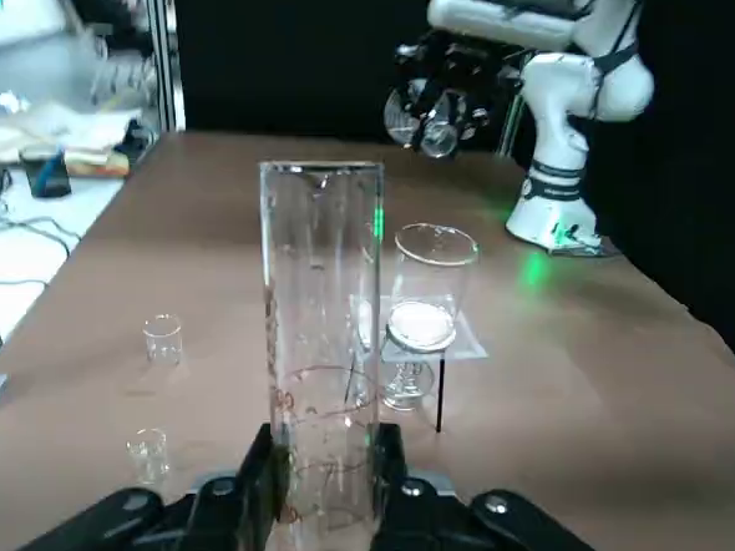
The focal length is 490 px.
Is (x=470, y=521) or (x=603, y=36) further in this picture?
(x=603, y=36)

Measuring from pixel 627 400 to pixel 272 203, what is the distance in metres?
0.761

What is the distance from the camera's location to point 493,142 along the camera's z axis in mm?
1745

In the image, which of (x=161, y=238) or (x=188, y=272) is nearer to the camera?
(x=188, y=272)

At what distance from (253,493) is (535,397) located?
663mm

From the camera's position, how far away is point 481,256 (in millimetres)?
1064

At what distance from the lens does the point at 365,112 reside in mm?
1645

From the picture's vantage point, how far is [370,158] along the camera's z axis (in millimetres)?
1541

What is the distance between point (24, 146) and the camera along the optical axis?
1119mm

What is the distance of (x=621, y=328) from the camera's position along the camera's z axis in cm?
88.1

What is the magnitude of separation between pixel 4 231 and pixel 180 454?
686 millimetres

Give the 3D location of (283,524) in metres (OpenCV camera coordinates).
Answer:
(-0.022, 0.066, 0.125)

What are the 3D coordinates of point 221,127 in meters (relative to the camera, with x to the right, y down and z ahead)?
(-0.490, -0.493, 1.617)

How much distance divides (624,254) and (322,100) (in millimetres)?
1030

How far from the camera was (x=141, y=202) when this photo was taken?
109.6cm

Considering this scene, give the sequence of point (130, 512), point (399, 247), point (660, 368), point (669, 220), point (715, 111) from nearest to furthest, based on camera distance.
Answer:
point (130, 512)
point (399, 247)
point (660, 368)
point (715, 111)
point (669, 220)

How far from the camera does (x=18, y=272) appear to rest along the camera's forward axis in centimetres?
81.9

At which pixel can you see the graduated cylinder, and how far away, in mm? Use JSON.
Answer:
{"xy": [319, 359], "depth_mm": 114}
